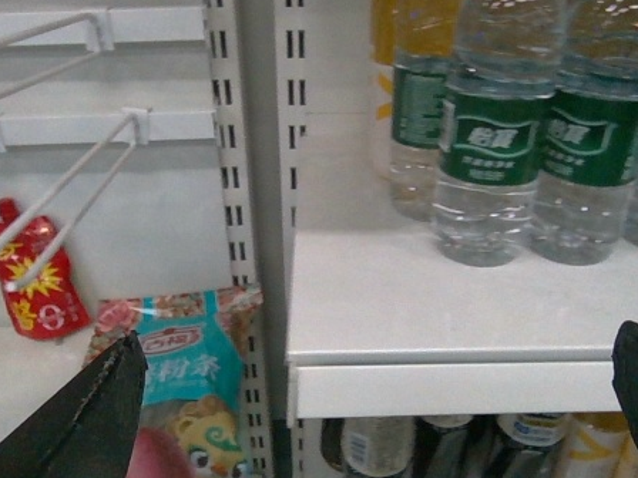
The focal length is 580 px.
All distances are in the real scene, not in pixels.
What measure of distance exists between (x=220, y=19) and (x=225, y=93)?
74 millimetres

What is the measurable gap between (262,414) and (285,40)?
0.425 meters

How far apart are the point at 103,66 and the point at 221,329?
11.71 inches

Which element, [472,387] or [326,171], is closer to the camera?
[472,387]

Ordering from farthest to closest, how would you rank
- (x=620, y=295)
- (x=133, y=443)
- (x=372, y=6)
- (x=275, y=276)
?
(x=275, y=276) > (x=372, y=6) > (x=620, y=295) > (x=133, y=443)

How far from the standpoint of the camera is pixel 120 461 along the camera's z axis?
0.295 feet

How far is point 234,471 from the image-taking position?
0.489m

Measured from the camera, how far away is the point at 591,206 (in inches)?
14.11

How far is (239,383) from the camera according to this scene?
591 millimetres

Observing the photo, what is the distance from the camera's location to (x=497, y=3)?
0.309 m

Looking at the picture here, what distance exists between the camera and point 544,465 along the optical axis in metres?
0.503

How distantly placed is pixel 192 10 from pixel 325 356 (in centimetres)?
35.5

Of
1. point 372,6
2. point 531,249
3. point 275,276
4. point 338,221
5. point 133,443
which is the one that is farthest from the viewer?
point 275,276

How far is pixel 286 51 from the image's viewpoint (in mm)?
566

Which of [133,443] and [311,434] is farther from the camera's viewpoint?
[311,434]

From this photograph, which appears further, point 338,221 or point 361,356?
point 338,221

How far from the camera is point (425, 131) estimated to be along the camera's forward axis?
0.401 m

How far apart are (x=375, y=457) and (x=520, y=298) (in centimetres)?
18.9

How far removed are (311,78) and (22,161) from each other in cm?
31.4

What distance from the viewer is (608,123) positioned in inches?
12.86

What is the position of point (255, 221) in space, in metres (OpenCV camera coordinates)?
(-0.075, -0.020, 0.685)

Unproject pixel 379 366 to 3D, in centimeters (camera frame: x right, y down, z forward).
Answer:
(3.3, 7.0, 31.2)

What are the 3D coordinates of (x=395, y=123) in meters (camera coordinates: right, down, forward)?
(0.056, -0.085, 0.419)
